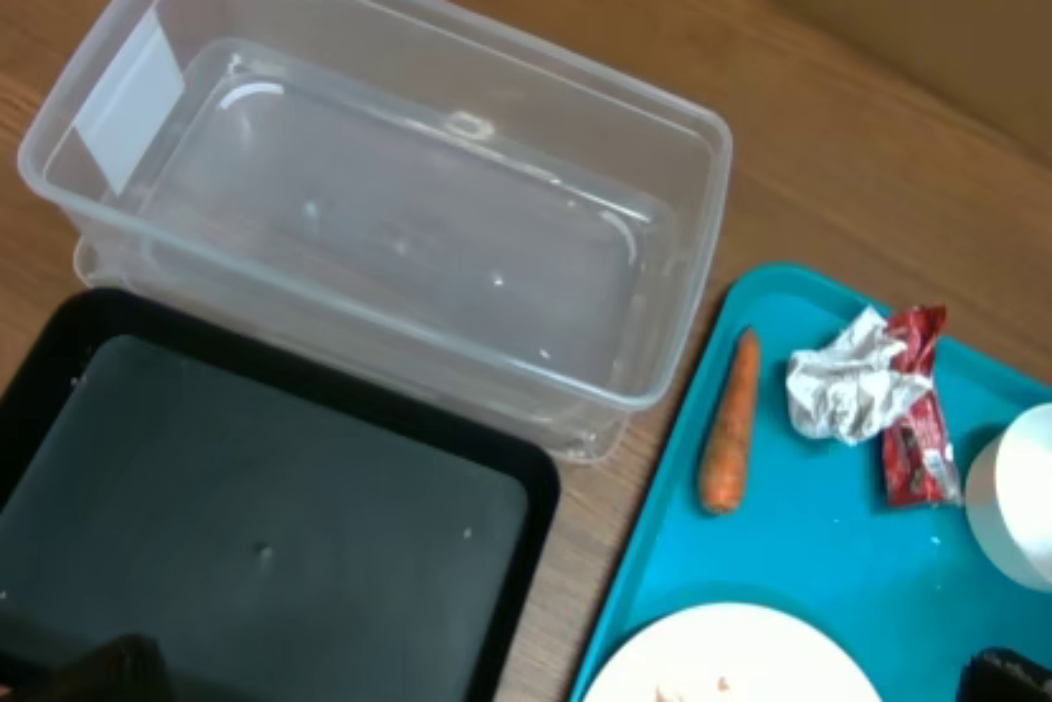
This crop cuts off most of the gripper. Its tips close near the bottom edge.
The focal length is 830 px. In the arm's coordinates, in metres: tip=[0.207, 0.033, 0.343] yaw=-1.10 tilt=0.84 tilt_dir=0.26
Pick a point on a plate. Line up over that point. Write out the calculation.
Plate: pixel (776, 690)
Going straight down, the gripper lands at: (402, 692)
Error right in the picture ≈ 0.203 m
Error up in the picture ≈ 0.004 m
Picture right, in the arm's axes = (cos(yaw), sin(yaw)) = (cos(-1.10), sin(-1.10)) = (0.454, -0.891)
Picture up, in the arm's axes = (-sin(yaw), cos(yaw)) = (0.891, 0.454)
Move = error right · picture right + error up · picture up = 0.203 · (0.454, -0.891) + 0.004 · (0.891, 0.454) = (0.096, -0.179) m
New position = tip + move = (0.207, 0.033) + (0.096, -0.179) = (0.303, -0.146) m
Distance to move = √(0.096² + (-0.179)²) = 0.203 m
Lined up to begin with (within 0.02 m)? 0.203 ≥ 0.02, so no
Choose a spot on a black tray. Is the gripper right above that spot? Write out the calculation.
Black tray: pixel (214, 500)
Going straight down, the gripper lands at: (402, 692)
Error right in the picture ≈ -0.104 m
Error up in the picture ≈ 0.092 m
Picture right, in the arm's axes = (cos(yaw), sin(yaw)) = (cos(-1.10), sin(-1.10)) = (0.454, -0.891)
Picture up, in the arm's axes = (-sin(yaw), cos(yaw)) = (0.891, 0.454)
Move = error right · picture right + error up · picture up = -0.104 · (0.454, -0.891) + 0.092 · (0.891, 0.454) = (0.035, 0.134) m
New position = tip + move = (0.207, 0.033) + (0.035, 0.134) = (0.242, 0.167) m
Distance to move = √(0.035² + 0.134²) = 0.138 m
Lined up (within 0.02 m)? 0.138 ≥ 0.02, so no
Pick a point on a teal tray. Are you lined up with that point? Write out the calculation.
Teal tray: pixel (878, 574)
Going straight down, the gripper lands at: (402, 692)
Error right in the picture ≈ 0.276 m
Error up in the picture ≈ 0.071 m
Picture right, in the arm's axes = (cos(yaw), sin(yaw)) = (cos(-1.10), sin(-1.10)) = (0.454, -0.891)
Picture up, in the arm's axes = (-sin(yaw), cos(yaw)) = (0.891, 0.454)
Move = error right · picture right + error up · picture up = 0.276 · (0.454, -0.891) + 0.071 · (0.891, 0.454) = (0.189, -0.214) m
New position = tip + move = (0.207, 0.033) + (0.189, -0.214) = (0.396, -0.181) m
Distance to move = √(0.189² + (-0.214)²) = 0.286 m
Lined up (within 0.02 m)? 0.286 ≥ 0.02, so no
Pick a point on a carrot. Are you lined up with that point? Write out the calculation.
Carrot: pixel (731, 427)
Going straight down, the gripper lands at: (402, 692)
Error right in the picture ≈ 0.176 m
Error up in the picture ≈ 0.150 m
Picture right, in the arm's axes = (cos(yaw), sin(yaw)) = (cos(-1.10), sin(-1.10)) = (0.454, -0.891)
Picture up, in the arm's axes = (-sin(yaw), cos(yaw)) = (0.891, 0.454)
Move = error right · picture right + error up · picture up = 0.176 · (0.454, -0.891) + 0.150 · (0.891, 0.454) = (0.214, -0.089) m
New position = tip + move = (0.207, 0.033) + (0.214, -0.089) = (0.421, -0.056) m
Distance to move = √(0.214² + (-0.089)²) = 0.232 m
Lined up (within 0.02 m)? 0.232 ≥ 0.02, so no
